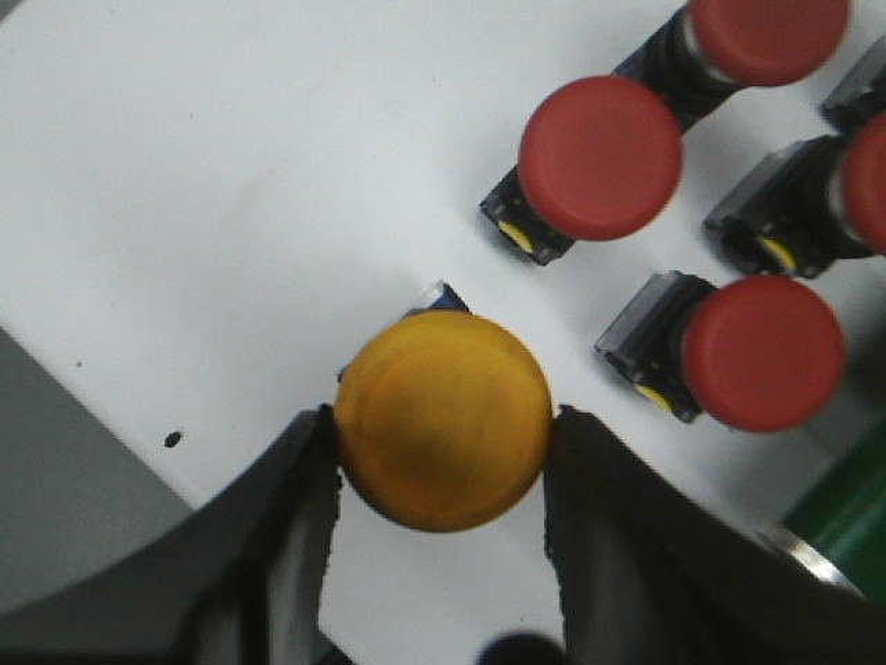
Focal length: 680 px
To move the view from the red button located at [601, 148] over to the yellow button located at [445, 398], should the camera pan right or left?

left

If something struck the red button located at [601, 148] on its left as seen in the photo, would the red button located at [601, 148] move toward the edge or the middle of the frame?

the edge

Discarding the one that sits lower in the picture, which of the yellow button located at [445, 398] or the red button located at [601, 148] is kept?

the red button

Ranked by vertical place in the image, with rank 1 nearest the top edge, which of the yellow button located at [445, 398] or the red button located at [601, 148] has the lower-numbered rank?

the red button

